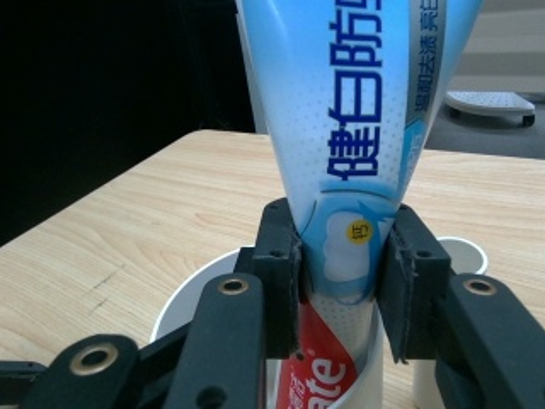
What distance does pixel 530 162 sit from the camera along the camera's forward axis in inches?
13.35

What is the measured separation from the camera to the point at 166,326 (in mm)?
112

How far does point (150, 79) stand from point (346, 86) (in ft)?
5.137

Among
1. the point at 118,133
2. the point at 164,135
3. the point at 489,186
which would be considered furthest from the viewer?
the point at 164,135

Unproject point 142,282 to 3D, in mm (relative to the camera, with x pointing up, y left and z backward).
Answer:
(-60, 101, -298)

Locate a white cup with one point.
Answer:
(191, 307)

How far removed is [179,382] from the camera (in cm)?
5.0

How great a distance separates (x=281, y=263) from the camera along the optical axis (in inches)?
2.93

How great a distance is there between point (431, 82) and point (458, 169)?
0.326 meters

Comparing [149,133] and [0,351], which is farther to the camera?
[149,133]

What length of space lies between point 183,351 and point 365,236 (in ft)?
0.141

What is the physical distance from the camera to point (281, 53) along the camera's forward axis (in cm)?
6.6

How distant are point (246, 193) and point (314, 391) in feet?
0.983

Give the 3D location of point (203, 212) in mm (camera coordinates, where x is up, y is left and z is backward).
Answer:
(-7, 66, -369)

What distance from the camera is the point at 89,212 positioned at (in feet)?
1.346

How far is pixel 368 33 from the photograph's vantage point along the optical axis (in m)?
0.062

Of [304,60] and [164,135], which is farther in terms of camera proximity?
[164,135]

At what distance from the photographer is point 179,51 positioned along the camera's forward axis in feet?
4.837
